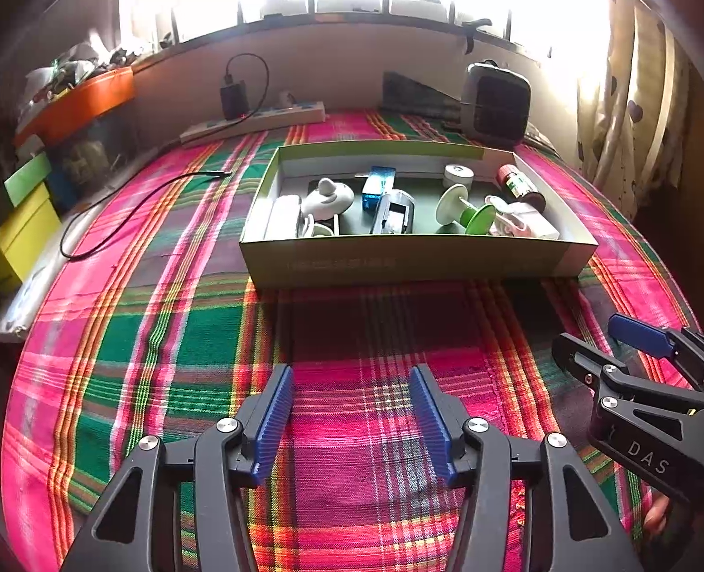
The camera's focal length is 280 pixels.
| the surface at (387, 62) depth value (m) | 0.41 |
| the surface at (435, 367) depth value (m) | 0.13 |
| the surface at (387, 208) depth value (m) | 0.17 |
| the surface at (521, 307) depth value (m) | 0.15 |
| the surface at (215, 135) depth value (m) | 0.38 |
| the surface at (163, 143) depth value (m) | 0.45 |
